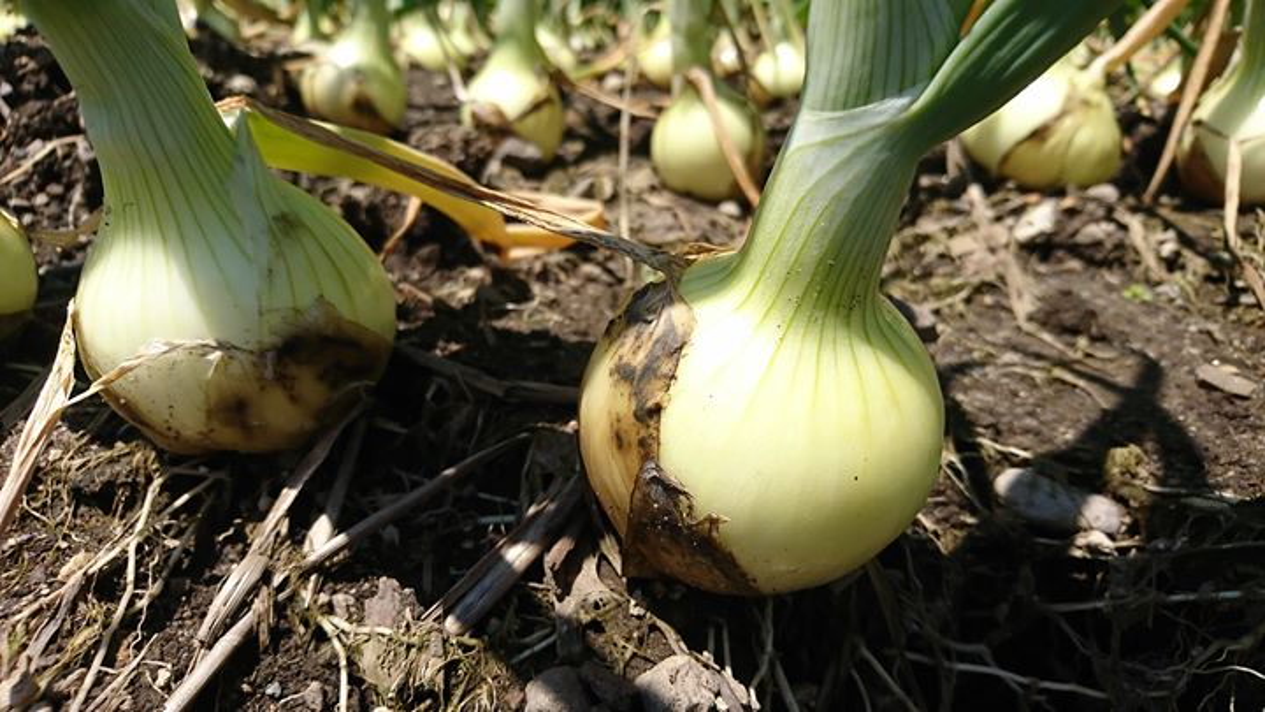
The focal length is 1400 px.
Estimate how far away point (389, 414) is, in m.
0.47
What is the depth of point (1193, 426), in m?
0.50
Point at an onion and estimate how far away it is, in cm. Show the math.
Position in the image: (1051, 132)
Endpoints: (968, 153), (1114, 116)
Size in the image = √((1114 - 968)² + (153 - 116)²) = 151 px
Physical size ≈ 6.8 cm
Distance from the camera = focal length × physical size / size in the image = 1400 × 6.8 / 151 = 63.0 cm
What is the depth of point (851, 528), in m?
0.38
